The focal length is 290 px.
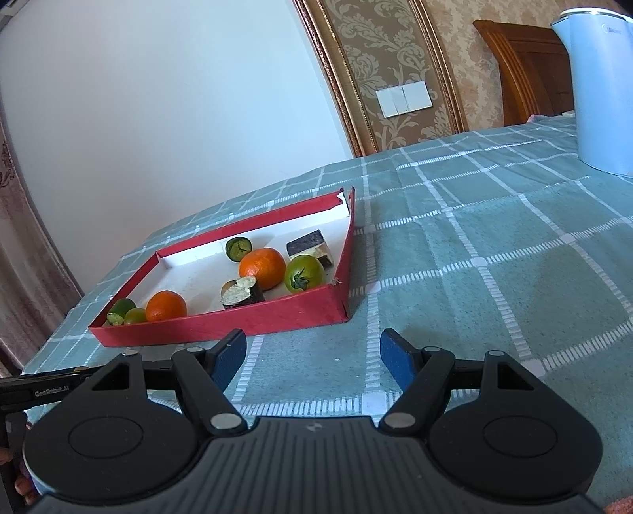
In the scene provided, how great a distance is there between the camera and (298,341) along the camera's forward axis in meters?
0.20

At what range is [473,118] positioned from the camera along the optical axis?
33.27 inches

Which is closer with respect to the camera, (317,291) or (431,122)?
(317,291)

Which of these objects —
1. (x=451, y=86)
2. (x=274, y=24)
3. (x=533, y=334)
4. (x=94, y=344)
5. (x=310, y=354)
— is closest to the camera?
(x=533, y=334)

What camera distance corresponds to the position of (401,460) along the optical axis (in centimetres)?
4.4

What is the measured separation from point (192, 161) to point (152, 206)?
21.7 centimetres

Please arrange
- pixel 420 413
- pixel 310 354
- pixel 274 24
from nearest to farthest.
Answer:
pixel 420 413, pixel 310 354, pixel 274 24

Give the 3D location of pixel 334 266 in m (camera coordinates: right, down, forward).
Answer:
(0.019, 0.002, 0.268)

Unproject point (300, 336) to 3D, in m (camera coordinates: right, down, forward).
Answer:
(-0.010, 0.051, 0.207)

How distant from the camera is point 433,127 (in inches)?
31.71

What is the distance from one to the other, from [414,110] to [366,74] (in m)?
0.18

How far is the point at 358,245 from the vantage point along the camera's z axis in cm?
29.0

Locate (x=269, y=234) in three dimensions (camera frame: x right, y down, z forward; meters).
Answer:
(-0.057, -0.038, 0.376)

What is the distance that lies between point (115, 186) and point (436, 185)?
993 mm

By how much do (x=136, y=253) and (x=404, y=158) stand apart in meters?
0.66

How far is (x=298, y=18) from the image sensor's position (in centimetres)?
64.6

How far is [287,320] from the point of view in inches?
8.12

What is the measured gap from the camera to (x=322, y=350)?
0.19 meters

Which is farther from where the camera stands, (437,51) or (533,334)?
(437,51)

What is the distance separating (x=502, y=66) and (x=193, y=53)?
3.351 feet

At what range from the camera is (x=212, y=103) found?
0.78m

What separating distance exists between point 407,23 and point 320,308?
93.3 centimetres

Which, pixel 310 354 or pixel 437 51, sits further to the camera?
pixel 437 51
